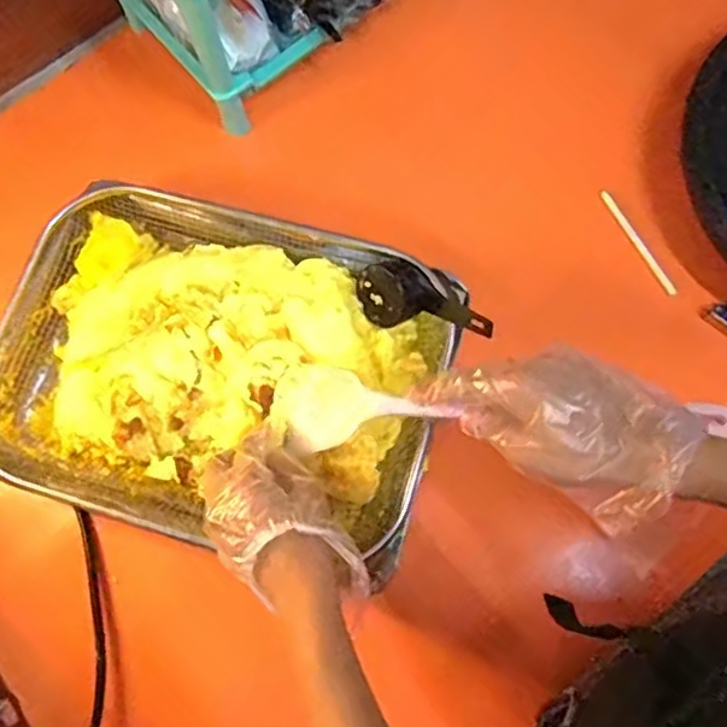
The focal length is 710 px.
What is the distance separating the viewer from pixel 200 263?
61.0 cm

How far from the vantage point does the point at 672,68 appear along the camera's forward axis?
0.82 m

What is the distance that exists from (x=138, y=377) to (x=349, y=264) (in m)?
0.20

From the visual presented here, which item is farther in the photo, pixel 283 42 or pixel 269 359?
pixel 283 42

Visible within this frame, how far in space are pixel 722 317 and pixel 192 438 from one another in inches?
19.38

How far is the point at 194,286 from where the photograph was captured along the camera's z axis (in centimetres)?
59.6

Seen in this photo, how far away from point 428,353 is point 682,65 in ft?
1.65

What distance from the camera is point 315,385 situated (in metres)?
0.56

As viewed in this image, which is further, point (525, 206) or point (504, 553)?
point (525, 206)

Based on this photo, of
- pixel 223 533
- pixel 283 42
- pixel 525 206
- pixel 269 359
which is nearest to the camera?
pixel 223 533

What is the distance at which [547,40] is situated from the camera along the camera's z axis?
884mm

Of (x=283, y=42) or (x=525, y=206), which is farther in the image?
(x=525, y=206)

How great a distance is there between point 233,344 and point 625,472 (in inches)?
12.57

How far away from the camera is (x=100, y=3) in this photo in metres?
0.73

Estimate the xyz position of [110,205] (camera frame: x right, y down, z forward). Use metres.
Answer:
(-0.231, -0.144, 0.641)

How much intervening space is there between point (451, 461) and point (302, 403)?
5.75 inches

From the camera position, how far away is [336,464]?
1.827 feet

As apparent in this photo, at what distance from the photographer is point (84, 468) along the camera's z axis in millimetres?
618

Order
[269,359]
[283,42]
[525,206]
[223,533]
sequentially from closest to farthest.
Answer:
[223,533]
[269,359]
[283,42]
[525,206]

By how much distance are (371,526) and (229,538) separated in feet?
0.46

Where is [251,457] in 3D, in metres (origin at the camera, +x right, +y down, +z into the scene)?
(-0.081, 0.068, 0.512)

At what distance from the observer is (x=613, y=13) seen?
2.734 ft

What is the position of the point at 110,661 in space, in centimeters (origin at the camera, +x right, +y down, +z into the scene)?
(-21.0, 24.7, 59.2)
